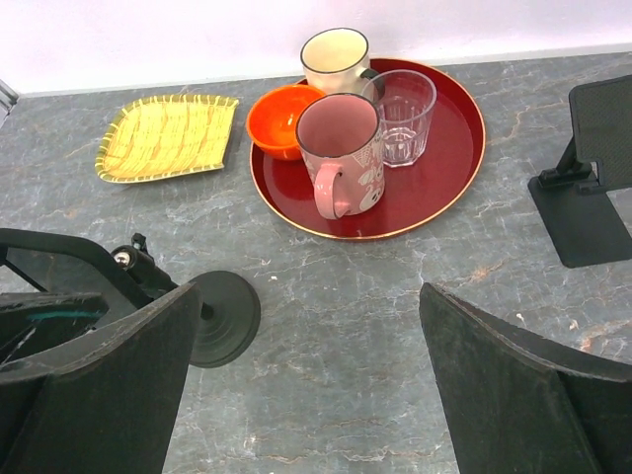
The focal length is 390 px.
From end to end, how long is the pink mug at (339,135) (cm)? Answer: 13.5
How wide should I open the fingers to get around the pink mug at (339,135) (cm)? Answer: 8.2
Along the viewing direction, how far away is the black folding stand at (589,234) (cm)? Answer: 40.2
